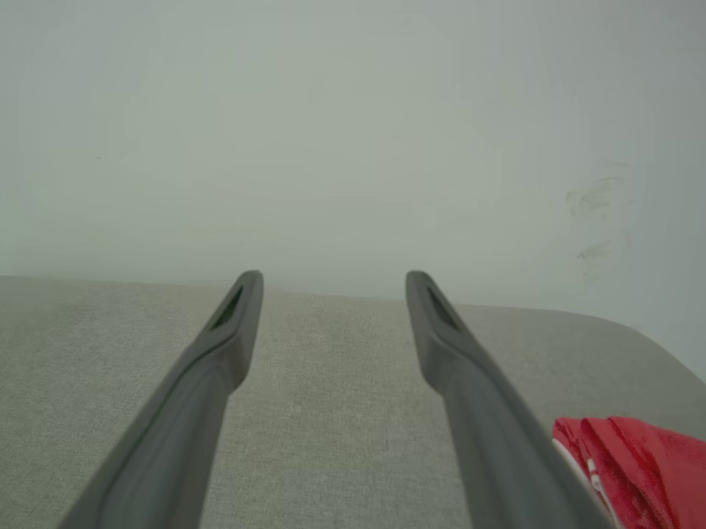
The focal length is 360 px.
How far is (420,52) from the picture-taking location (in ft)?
1.716

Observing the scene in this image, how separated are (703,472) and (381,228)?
1.563 ft

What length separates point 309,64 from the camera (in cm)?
53.6

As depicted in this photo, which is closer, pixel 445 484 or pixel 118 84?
pixel 445 484

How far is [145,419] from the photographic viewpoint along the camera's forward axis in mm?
61

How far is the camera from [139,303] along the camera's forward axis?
17.57 inches

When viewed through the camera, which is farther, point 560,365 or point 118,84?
point 118,84

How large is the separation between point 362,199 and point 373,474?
0.445m

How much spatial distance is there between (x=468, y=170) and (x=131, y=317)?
1.722 ft

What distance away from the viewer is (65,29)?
1.761 ft

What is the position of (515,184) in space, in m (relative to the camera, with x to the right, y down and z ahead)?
(0.258, -0.129, 0.586)

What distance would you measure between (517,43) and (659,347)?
17.28 inches

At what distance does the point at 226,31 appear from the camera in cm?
52.6

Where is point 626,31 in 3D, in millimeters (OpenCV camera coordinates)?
(381, -324, 500)

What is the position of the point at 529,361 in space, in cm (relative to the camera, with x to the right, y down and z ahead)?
(17.5, 9.7, 36.9)

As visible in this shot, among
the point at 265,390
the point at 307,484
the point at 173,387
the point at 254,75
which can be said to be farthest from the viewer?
the point at 254,75

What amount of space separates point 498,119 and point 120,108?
2.029 ft

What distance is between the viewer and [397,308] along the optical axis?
46.6 centimetres

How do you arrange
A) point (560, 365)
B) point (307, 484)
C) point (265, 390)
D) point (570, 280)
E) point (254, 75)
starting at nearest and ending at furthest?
1. point (307, 484)
2. point (265, 390)
3. point (560, 365)
4. point (254, 75)
5. point (570, 280)

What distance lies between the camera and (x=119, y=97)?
0.571m

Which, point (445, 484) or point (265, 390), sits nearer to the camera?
point (445, 484)

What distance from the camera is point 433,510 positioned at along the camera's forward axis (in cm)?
22.5

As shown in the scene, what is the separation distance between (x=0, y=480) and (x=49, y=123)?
64.0 centimetres
